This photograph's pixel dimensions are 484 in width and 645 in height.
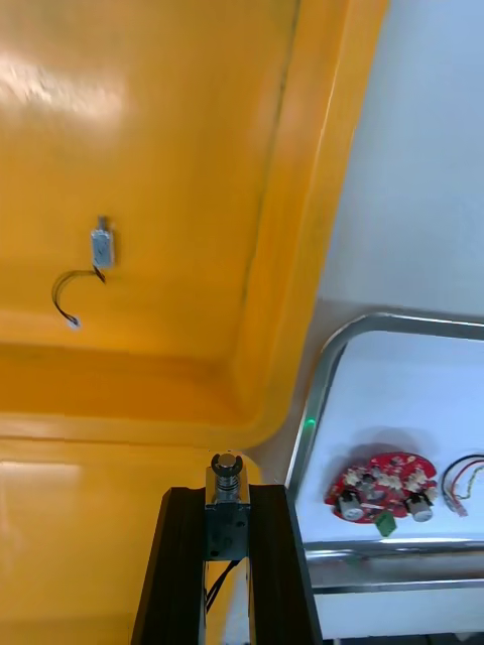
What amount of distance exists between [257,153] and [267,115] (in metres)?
0.021

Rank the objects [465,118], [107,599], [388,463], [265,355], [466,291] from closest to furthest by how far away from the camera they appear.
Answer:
1. [265,355]
2. [465,118]
3. [466,291]
4. [388,463]
5. [107,599]

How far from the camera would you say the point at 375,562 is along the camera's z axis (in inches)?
13.97

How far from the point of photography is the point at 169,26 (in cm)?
20.0

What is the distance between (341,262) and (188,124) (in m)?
0.127

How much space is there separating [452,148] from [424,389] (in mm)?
173

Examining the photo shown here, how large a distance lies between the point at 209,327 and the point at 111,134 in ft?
0.420

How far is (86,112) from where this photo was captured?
209 mm

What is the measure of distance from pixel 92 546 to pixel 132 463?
16.3 cm

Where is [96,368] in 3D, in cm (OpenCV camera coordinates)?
(-8.4, 3.5, 24.6)

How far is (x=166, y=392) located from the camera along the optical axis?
0.771 feet

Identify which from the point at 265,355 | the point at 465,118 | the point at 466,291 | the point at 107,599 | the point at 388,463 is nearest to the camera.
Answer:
the point at 265,355

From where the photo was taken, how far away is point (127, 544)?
0.325 metres

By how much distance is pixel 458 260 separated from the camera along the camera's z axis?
27.1cm

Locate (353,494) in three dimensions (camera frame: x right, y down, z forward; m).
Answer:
(0.098, 0.147, 0.319)

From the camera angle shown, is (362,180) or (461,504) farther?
(461,504)

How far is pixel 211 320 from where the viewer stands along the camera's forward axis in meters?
0.263

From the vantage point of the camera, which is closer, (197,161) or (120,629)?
(197,161)

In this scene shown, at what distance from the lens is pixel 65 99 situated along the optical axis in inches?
8.08

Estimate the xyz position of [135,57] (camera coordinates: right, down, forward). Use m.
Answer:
(-0.050, -0.132, 0.203)

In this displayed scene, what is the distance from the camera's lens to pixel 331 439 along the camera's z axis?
31.0 centimetres

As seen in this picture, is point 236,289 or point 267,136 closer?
point 267,136

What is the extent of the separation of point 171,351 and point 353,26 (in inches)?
7.84
